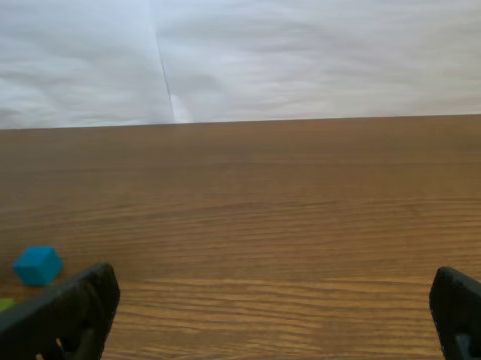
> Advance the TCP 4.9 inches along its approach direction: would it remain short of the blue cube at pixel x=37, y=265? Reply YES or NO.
YES
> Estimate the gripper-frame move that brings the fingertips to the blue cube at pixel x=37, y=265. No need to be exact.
9 inches to the left; 6 inches down; 6 inches forward
